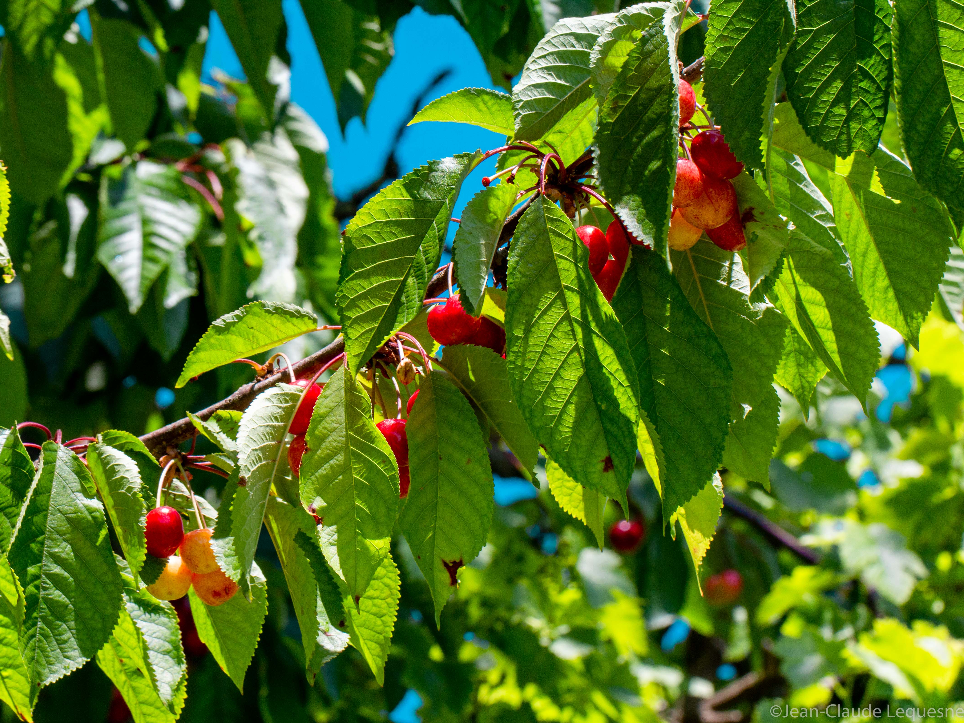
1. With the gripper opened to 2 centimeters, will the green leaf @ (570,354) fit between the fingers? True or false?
false
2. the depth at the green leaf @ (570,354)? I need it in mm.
466 millimeters
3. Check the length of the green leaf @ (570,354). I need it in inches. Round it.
4 inches
